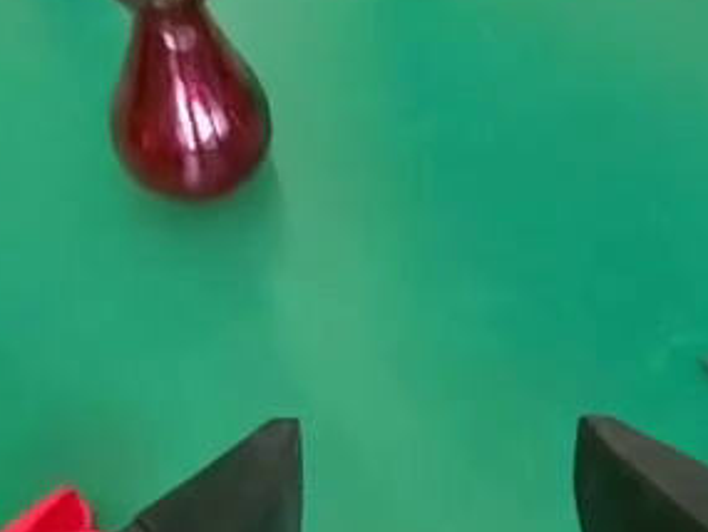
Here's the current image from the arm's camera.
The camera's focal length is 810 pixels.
is the spot at (239, 389) behind the spot at (11, 115) depth-wise
Return a boolean.
=> False
How far away from the viewer does the spot at (704, 150) sit in inches? Number only.
=> 15.0
The spot at (53, 155) — depth in inches? Number only.
=> 14.8
How far away does the spot at (356, 436) sit from the point where this was shot in inches? Number only.
=> 11.7
